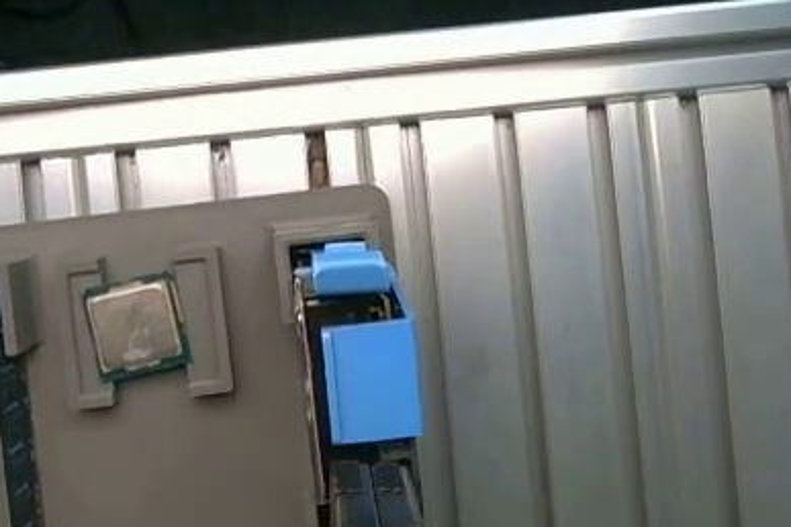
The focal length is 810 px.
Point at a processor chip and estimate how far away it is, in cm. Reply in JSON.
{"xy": [140, 325], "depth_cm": 31.7}
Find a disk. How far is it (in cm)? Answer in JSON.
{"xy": [360, 370], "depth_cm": 17.9}
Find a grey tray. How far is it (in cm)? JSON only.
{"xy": [184, 505], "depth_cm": 32.9}
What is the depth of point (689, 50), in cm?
34.4
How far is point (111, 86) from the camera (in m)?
0.34
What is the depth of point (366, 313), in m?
0.18
